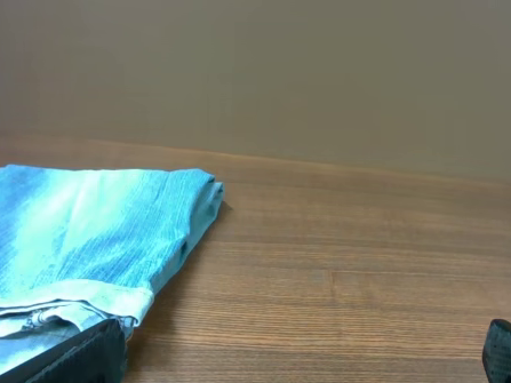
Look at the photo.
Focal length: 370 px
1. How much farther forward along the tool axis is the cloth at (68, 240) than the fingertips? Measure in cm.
21.3 centimeters
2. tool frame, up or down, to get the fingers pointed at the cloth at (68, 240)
down
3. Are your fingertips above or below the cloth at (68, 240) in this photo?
below
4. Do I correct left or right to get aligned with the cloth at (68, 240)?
left
